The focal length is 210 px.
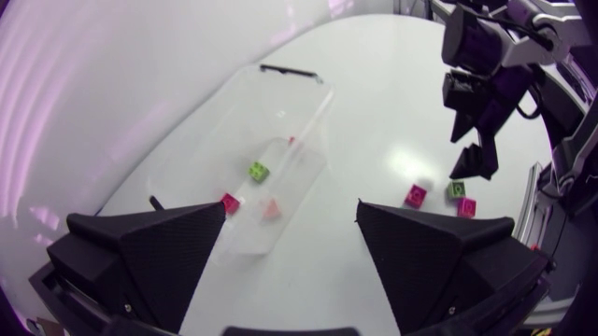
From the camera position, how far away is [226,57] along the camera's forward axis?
613 millimetres

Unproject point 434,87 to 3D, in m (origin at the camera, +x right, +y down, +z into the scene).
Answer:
(0.384, -0.174, 0.453)

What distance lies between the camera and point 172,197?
30.1cm

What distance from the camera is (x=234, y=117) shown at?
1.215 ft

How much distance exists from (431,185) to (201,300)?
498 millimetres

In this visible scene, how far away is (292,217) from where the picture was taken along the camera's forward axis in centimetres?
37.5

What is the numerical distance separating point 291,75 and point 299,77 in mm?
13

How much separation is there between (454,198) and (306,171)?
0.940ft

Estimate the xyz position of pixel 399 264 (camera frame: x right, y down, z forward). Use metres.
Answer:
(0.039, 0.040, 0.060)

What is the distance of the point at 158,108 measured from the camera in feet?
1.795

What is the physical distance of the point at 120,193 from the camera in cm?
52.8

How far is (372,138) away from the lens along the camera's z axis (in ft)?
1.378

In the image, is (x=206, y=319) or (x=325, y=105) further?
(x=206, y=319)

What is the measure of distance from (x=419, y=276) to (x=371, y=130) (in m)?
0.415

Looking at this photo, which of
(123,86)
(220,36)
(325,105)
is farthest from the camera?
(220,36)

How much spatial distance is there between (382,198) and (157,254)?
0.370m

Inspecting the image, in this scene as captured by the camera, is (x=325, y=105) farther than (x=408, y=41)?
No

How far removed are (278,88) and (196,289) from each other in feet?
1.386

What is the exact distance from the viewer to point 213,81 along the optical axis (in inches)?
24.93

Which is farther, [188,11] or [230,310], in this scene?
[188,11]

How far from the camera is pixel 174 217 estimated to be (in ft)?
0.192

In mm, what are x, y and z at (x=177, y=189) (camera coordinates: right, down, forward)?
(-186, 62, 309)

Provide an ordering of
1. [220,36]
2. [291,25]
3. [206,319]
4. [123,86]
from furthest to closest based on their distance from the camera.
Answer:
[291,25], [220,36], [123,86], [206,319]
